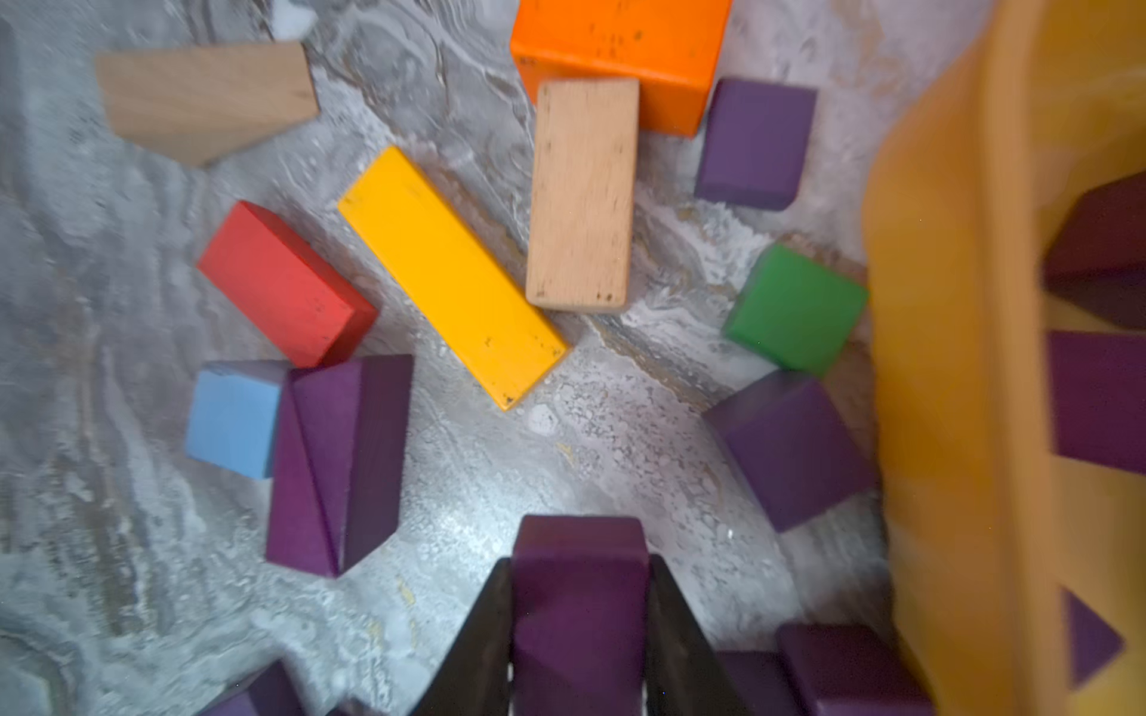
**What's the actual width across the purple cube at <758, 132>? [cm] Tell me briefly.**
Probably around 3.0 centimeters.

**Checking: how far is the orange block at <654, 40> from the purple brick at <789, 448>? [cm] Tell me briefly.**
Around 11.0 centimeters.

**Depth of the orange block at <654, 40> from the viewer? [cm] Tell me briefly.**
Somewhere near 11.1 centimeters.

